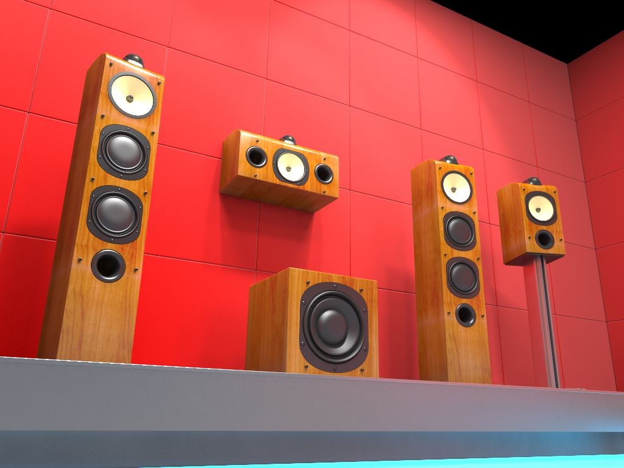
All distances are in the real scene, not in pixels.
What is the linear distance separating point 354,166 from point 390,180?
9.1 inches

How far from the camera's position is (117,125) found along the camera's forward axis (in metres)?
1.71

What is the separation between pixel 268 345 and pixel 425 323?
82 centimetres

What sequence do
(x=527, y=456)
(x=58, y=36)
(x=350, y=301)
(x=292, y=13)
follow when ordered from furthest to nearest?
(x=292, y=13) > (x=58, y=36) > (x=527, y=456) > (x=350, y=301)

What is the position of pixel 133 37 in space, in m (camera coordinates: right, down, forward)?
(-0.81, -0.89, 2.44)

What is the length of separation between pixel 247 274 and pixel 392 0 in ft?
6.79

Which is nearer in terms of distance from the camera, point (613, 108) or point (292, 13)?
point (292, 13)

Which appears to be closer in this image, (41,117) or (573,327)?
(41,117)

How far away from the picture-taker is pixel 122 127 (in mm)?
1720

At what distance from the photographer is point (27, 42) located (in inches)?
86.6

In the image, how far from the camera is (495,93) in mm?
3638

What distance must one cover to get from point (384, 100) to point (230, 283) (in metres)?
1.46

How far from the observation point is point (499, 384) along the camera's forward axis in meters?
2.95

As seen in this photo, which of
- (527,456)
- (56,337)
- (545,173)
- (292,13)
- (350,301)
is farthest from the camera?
(545,173)

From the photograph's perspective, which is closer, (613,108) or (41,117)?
(41,117)

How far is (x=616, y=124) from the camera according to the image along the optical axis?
373cm

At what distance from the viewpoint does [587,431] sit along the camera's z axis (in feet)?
6.69

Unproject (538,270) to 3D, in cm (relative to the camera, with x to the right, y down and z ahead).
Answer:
(109, 18, 260)

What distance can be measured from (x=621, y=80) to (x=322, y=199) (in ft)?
8.59

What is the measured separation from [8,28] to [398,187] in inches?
77.3

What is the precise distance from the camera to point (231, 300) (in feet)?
7.64

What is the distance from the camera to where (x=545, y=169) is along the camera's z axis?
3679 mm

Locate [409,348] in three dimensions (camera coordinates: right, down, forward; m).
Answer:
(0.49, 0.58, 2.72)
